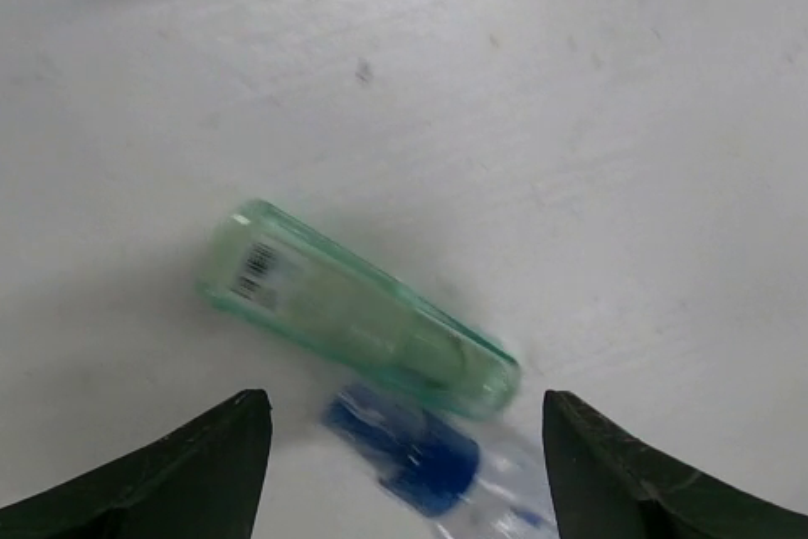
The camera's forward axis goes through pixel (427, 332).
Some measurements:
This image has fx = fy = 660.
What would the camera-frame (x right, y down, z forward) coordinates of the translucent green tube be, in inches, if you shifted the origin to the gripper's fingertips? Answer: -1.3, -1.2, 0.5
